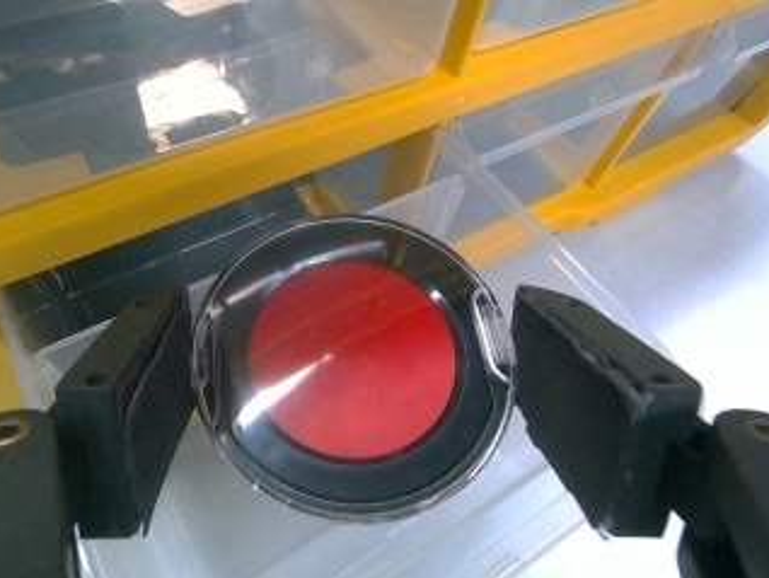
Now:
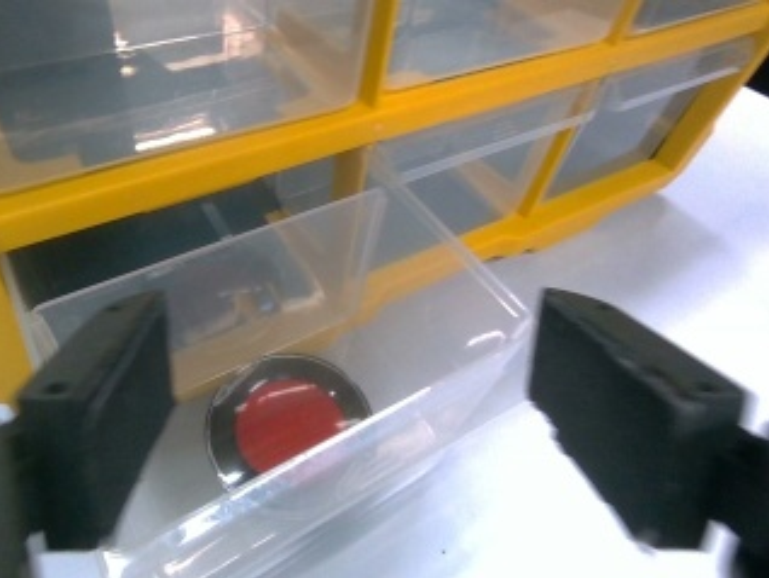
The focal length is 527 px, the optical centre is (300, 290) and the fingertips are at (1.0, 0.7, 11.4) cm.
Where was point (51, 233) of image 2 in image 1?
[58, 259]
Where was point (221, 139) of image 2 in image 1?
[268, 125]
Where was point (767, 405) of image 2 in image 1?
out of view
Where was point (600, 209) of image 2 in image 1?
[673, 173]
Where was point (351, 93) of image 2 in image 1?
[430, 56]
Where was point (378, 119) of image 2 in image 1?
[461, 91]
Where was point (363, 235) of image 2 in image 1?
[431, 231]
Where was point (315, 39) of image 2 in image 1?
out of view
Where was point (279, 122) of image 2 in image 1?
[341, 100]
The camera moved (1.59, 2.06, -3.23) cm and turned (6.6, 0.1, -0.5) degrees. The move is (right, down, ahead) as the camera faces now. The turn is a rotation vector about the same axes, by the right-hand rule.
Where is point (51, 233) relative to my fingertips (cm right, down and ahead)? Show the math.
In image 1: (58, 259)
Lens distortion: small
Without the rotation = (58, 259) rotated by (-6.6, -0.1, 0.5) degrees = (57, 318)
Parallax in y = 318 - 233 = 85 px
Pixels from centre = 318 - 290 = 28 px
Depth = (focal length * move down - pixels from centre * move ahead) / parallax = (527 * 2.06 - 28 * (-3.23)) / 85 = (1085.62 - (-90.44)) / 85 = 1176.06 / 85 = 13.8 cm
Right of the camera = (x - centre x) * depth / focal length = (51 - 300) * 13.8 / 527 = -6.5 cm
Down from the camera = (y - centre y) * depth / focal length = (233 - 290) * 13.8 / 527 = -1.5 cm
Offset = (right, down, depth) - fingertips = (-6.5, -1.5, 13.8) - (1.0, 0.7, 11.4) = (-7.5, -2.2, 2.4) cm
Is that point where the fingertips would close? no
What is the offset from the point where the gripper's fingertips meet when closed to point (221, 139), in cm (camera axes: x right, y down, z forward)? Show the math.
In image 1: (268, 125)
Lens distortion: small
Without the rotation = (268, 125) rotated by (-6.6, -0.1, 0.5) degrees = (269, 189)
Parallax in y = 189 - 139 = 50 px
Pixels from centre = 189 - 290 = -101 px
Depth = (focal length * move down - pixels from centre * move ahead) / parallax = (527 * 2.06 - (-101) * (-3.23)) / 50 = (1085.62 - 326.23) / 50 = 759.39 / 50 = 15.2 cm
Right of the camera = (x - centre x) * depth / focal length = (221 - 300) * 15.2 / 527 = -2.3 cm
Down from the camera = (y - centre y) * depth / focal length = (139 - 290) * 15.2 / 527 = -4.4 cm
Offset = (right, down, depth) - fingertips = (-2.3, -4.4, 15.2) - (1.0, 0.7, 11.4) = (-3.3, -5.1, 3.8) cm
Is that point where the fingertips would close? no
